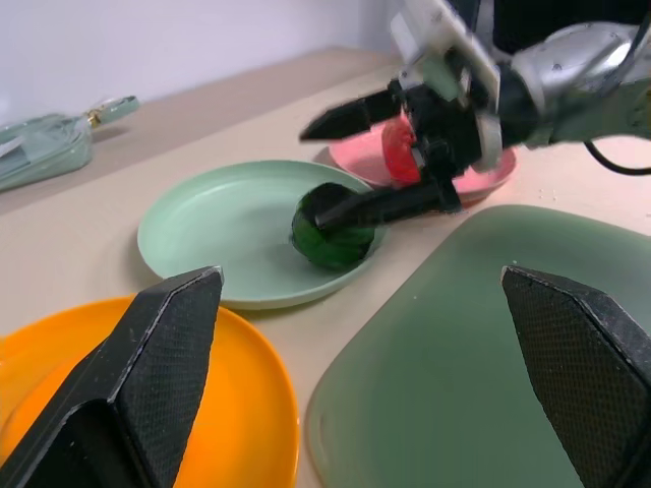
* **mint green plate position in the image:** (x=202, y=219)
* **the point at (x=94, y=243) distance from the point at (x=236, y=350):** 18.5 cm
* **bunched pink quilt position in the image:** not in the image
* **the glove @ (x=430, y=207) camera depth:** not in view
